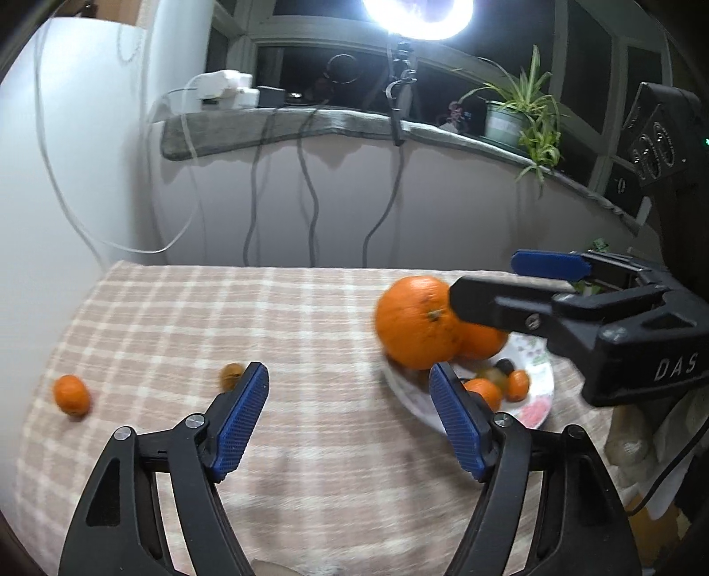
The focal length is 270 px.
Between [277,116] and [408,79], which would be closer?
[277,116]

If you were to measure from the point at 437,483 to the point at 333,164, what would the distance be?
1.533 ft

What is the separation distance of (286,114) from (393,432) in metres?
0.45

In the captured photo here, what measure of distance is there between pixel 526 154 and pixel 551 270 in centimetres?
50.9

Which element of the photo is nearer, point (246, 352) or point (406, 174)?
point (246, 352)

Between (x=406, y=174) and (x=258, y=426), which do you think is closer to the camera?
(x=258, y=426)

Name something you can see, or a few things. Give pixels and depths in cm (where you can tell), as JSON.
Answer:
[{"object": "potted plant", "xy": [518, 119], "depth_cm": 42.7}, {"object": "ring light", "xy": [416, 17]}, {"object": "checked tablecloth", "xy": [231, 310], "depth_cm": 26.8}]

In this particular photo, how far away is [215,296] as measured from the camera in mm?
280

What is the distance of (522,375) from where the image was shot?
0.20 metres

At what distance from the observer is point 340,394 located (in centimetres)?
21.3

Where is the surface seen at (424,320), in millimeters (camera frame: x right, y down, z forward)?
(52, 18, 181)

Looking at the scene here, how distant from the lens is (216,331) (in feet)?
0.80

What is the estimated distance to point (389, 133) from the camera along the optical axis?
0.40 metres

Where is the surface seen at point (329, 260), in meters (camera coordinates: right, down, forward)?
(-0.040, -0.070, 0.560)

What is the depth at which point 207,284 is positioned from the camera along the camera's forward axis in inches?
11.58

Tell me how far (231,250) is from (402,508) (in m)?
0.52

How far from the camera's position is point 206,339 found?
23.4 cm

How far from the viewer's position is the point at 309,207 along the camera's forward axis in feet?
1.58
